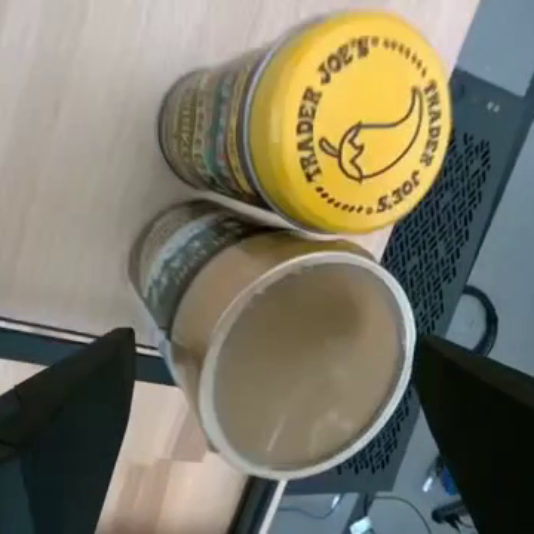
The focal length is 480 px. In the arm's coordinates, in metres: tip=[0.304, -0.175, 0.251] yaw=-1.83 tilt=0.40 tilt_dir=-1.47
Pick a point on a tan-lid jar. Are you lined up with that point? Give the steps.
Tan-lid jar: at (289, 356)
Going straight down, the gripper lands at: (269, 345)
Offset right in the picture ≈ 0.006 m
Offset up in the picture ≈ -0.005 m
Picture right, in the arm's axes = (cos(yaw), sin(yaw)) = (cos(-1.83), sin(-1.83)) = (-0.256, -0.967)
Picture up, in the arm's axes = (-sin(yaw), cos(yaw)) = (0.967, -0.256)
Move = offset right * picture right + offset up * picture up = 0.006 * (-0.256, -0.967) + (-0.005) * (0.967, -0.256) = (-0.006, -0.005) m
Target = tip + move = (0.304, -0.175) + (-0.006, -0.005) = (0.298, -0.180) m
Length of the move = sqrt((-0.006)^2 + (-0.005)^2) = 0.008 m
Lined up (within 0.02 m)? 0.008 < 0.02, so yes
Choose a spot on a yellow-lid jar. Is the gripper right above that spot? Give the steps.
Yellow-lid jar: at (349, 110)
Going straight down, the gripper lands at: (269, 345)
Offset right in the picture ≈ 0.012 m
Offset up in the picture ≈ 0.053 m
Picture right, in the arm's axes = (cos(yaw), sin(yaw)) = (cos(-1.83), sin(-1.83)) = (-0.256, -0.967)
Picture up, in the arm's axes = (-sin(yaw), cos(yaw)) = (0.967, -0.256)
Move = offset right * picture right + offset up * picture up = 0.012 * (-0.256, -0.967) + 0.053 * (0.967, -0.256) = (0.048, -0.025) m
Target = tip + move = (0.304, -0.175) + (0.048, -0.025) = (0.352, -0.200) m
Length of the move = sqrt(0.048^2 + (-0.025)^2) = 0.054 m
Lined up (within 0.02 m)? 0.054 >= 0.02, so no
